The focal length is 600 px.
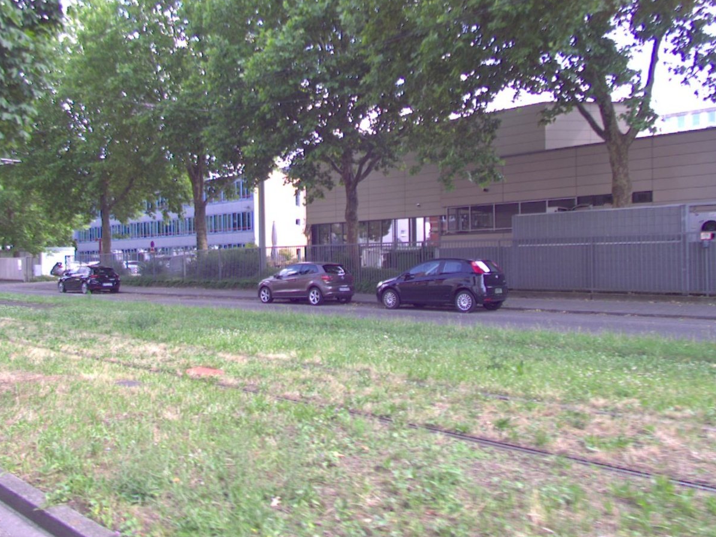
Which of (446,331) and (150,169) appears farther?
(150,169)

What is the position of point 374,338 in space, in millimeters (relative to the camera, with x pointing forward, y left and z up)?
(10687, -291, -1212)

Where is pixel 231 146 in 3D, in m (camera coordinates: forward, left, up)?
(23.14, 4.97, 4.65)

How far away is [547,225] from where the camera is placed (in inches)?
773

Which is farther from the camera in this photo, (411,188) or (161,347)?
(411,188)

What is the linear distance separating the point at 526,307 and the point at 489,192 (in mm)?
7790

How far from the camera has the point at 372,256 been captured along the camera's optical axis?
28.1 m

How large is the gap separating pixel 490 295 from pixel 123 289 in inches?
998

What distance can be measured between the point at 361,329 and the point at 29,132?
283 inches

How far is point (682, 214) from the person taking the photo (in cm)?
1728

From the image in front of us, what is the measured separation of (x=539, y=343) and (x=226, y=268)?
2310 cm

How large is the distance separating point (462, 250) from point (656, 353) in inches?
506

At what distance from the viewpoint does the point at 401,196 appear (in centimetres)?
3216

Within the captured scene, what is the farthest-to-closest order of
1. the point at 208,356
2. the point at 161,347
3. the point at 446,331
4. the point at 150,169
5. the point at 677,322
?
the point at 150,169 → the point at 677,322 → the point at 446,331 → the point at 161,347 → the point at 208,356

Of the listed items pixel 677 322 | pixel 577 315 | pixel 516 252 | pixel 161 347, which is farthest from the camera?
pixel 516 252

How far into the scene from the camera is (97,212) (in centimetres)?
4496

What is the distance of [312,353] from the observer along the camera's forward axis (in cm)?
873

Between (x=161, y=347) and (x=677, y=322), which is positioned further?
(x=677, y=322)

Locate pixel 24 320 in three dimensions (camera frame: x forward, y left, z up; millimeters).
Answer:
(14481, 8328, -1279)

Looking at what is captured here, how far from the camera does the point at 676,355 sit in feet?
28.5

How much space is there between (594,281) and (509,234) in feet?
17.6

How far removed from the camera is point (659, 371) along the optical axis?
24.4 feet

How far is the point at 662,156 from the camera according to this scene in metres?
20.2
